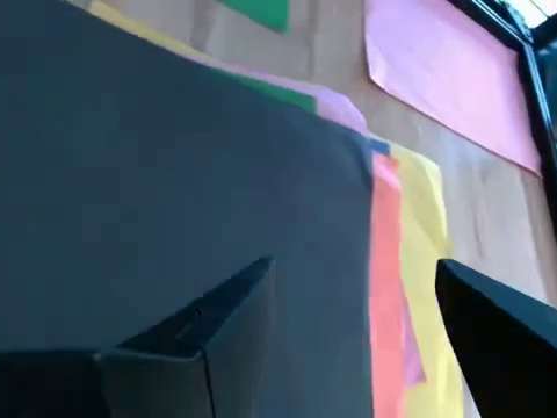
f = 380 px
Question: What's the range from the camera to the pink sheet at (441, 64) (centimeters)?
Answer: About 44.9 cm.

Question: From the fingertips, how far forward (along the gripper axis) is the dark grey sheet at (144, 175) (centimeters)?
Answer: About 10.5 cm.

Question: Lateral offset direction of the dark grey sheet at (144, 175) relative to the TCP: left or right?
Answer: Left.

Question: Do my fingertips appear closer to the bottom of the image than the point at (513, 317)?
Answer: No.

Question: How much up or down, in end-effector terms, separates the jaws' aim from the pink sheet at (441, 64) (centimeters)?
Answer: Up: 6.2 cm.

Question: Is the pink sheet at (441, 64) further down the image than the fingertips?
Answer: No.

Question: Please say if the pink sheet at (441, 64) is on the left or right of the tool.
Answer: Right.

